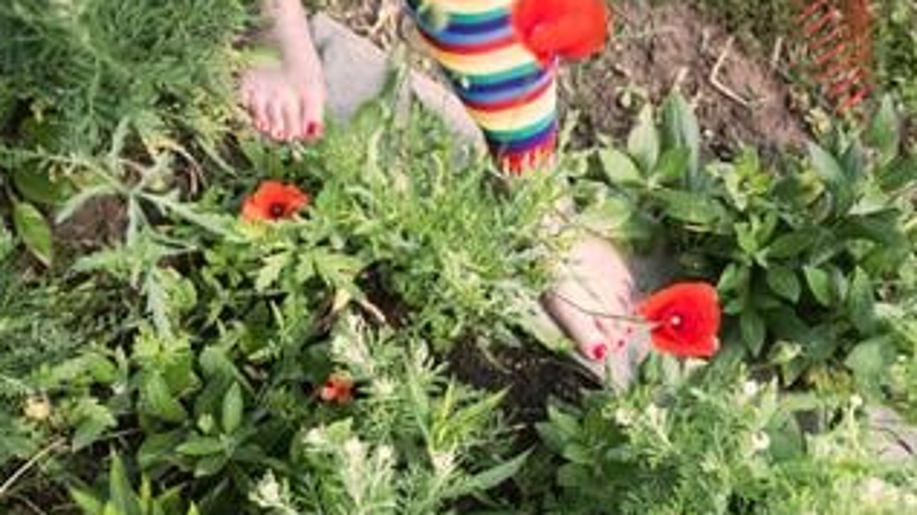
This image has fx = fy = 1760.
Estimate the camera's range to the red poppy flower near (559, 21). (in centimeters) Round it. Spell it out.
one hundred twenty-six centimetres
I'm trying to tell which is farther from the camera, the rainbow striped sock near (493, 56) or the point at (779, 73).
the point at (779, 73)
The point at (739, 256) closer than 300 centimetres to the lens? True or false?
true
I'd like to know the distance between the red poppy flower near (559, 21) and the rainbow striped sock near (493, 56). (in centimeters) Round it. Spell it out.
eight centimetres
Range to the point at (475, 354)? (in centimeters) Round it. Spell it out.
one hundred fifty-three centimetres
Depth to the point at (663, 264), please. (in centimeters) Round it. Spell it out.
one hundred sixty centimetres
